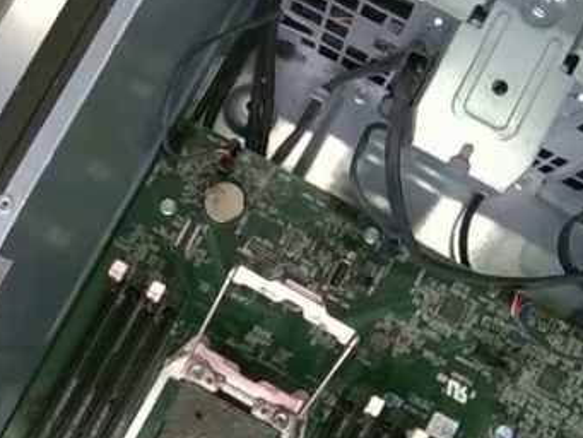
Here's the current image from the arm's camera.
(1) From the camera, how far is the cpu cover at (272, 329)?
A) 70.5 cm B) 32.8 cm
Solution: B
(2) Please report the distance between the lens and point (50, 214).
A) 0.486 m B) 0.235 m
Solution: B
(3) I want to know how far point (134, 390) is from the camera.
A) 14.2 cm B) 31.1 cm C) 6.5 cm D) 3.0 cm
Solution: B
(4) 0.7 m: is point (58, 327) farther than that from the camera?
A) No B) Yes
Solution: A
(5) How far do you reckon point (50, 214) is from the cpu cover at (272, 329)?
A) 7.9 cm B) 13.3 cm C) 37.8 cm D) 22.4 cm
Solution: B
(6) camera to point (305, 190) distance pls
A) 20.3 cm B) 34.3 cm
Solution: B
